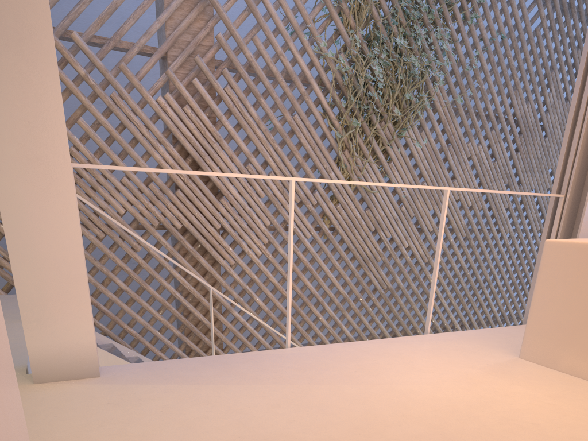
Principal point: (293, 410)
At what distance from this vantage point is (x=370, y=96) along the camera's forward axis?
2.86m

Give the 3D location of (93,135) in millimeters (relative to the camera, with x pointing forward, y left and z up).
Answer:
(2155, 916, 1253)

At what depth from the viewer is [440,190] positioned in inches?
133

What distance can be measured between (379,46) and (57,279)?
2.66 meters

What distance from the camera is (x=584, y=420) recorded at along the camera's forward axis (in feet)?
3.38

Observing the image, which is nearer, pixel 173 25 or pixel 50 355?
pixel 50 355

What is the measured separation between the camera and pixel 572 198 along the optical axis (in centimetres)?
178

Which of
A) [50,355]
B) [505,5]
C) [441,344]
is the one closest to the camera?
[50,355]

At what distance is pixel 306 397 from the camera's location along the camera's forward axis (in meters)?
1.10

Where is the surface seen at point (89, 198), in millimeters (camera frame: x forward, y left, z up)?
(2238, 967, 1005)

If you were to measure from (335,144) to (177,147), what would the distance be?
95 cm

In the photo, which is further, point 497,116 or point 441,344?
point 497,116

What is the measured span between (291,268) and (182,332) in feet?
5.16

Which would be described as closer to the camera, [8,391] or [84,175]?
[8,391]

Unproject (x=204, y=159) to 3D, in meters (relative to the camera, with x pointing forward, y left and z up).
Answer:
(2.45, 0.47, 1.30)

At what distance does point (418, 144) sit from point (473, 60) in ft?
2.78

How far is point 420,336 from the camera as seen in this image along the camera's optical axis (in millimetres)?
1686

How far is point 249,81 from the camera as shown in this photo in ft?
7.97

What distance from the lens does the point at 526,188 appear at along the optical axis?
3827 millimetres

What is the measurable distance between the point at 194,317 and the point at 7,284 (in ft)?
3.15

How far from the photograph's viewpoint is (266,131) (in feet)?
8.41

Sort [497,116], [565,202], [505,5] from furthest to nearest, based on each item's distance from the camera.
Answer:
[497,116] > [505,5] > [565,202]

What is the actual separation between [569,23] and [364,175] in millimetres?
2115
